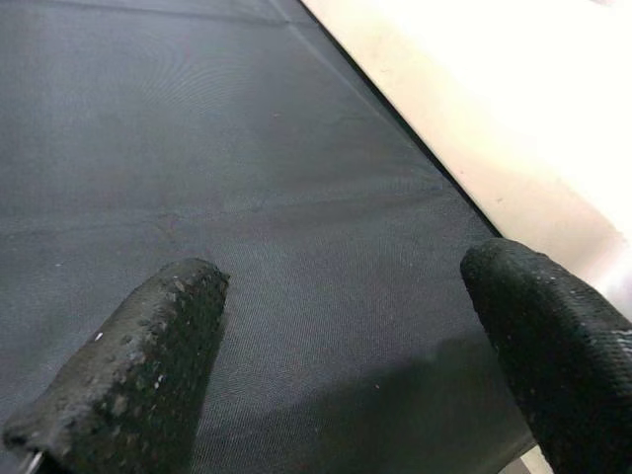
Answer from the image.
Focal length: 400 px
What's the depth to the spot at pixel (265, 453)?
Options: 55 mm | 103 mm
103 mm

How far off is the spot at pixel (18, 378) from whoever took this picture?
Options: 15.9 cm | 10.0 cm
10.0 cm

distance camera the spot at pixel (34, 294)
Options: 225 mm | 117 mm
117 mm

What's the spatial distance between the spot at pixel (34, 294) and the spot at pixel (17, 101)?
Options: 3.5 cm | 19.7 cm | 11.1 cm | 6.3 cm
11.1 cm

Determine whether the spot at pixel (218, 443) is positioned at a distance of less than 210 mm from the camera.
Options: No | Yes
Yes

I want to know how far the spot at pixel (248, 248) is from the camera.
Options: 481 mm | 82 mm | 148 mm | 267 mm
148 mm

